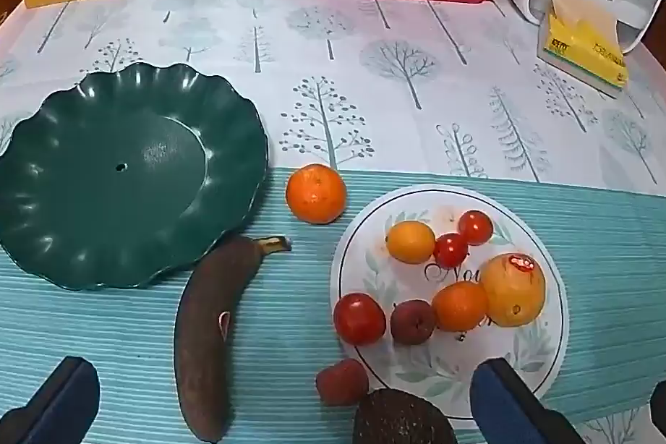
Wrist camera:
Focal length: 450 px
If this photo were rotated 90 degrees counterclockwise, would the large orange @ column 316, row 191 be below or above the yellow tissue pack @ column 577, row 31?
Below.
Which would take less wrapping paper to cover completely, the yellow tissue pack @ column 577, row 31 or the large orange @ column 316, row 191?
The large orange.
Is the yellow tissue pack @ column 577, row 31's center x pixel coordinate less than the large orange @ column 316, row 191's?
No.
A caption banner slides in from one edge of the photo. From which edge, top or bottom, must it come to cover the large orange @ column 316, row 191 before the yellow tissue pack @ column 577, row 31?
Bottom.
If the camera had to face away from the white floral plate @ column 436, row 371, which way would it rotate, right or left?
Left.
